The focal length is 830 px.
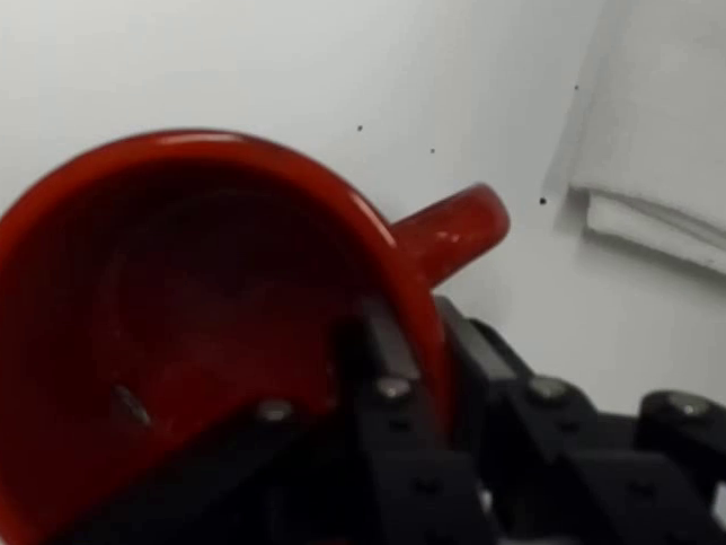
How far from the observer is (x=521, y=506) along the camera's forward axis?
0.425 feet

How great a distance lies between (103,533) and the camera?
0.093 metres

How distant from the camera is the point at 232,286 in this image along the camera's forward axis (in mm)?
208

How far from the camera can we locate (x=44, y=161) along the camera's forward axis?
0.227 metres

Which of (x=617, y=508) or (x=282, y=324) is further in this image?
(x=282, y=324)

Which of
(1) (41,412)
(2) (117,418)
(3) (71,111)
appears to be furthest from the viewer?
(3) (71,111)

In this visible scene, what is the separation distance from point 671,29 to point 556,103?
1.32 inches

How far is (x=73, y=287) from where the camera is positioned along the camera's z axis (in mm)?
189

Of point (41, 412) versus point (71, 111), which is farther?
point (71, 111)

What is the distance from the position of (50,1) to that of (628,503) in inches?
7.99

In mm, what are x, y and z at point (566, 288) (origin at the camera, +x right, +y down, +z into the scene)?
(57, 4, 244)

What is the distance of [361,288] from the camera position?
0.201m

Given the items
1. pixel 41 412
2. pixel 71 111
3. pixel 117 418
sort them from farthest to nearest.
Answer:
pixel 71 111
pixel 117 418
pixel 41 412

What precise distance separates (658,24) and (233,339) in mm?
140

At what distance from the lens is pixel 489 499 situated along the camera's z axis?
0.135 metres

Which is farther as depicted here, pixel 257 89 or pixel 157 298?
pixel 257 89

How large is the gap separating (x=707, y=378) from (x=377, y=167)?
0.111m

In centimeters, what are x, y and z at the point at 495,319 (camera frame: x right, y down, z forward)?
(3.7, 1.3, 24.2)

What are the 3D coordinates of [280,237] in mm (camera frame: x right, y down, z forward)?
(-21, -9, 205)

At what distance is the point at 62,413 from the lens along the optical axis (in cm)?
18.5

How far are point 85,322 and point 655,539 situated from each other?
14.5 centimetres

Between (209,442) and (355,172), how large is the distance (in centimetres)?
13.7

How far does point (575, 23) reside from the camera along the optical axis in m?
0.243
